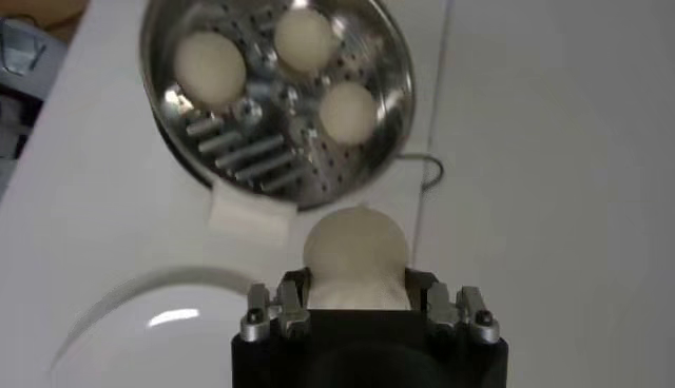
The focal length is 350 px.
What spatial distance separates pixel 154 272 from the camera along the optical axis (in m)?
0.480

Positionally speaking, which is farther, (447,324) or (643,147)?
(643,147)

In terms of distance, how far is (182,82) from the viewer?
0.376 meters

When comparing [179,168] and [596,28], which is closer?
[179,168]

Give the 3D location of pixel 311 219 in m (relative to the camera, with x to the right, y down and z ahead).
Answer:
(-0.049, 0.036, 0.576)

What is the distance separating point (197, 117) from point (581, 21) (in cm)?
102.1

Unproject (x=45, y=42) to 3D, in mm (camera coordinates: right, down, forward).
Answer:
(-783, -411, 920)

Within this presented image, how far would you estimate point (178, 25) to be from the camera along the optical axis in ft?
1.248

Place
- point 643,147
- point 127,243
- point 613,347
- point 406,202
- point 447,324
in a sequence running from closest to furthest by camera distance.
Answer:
point 447,324 → point 127,243 → point 406,202 → point 613,347 → point 643,147

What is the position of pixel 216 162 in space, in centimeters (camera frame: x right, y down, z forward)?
(-14.0, -3.9, 39.1)

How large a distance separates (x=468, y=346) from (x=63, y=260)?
51.0 centimetres

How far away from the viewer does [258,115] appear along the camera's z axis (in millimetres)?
417

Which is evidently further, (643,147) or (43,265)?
(643,147)

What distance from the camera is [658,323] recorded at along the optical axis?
0.827 metres

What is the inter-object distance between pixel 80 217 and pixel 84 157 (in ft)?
0.273

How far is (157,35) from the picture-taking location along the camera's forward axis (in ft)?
1.147

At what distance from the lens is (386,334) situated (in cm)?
14.8

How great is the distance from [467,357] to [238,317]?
1.393ft

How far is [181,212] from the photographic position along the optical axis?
0.507 m

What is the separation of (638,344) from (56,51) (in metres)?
1.614

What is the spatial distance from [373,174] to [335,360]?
266mm

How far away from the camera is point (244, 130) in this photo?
1.338 feet

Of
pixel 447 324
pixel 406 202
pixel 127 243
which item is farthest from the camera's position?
pixel 406 202
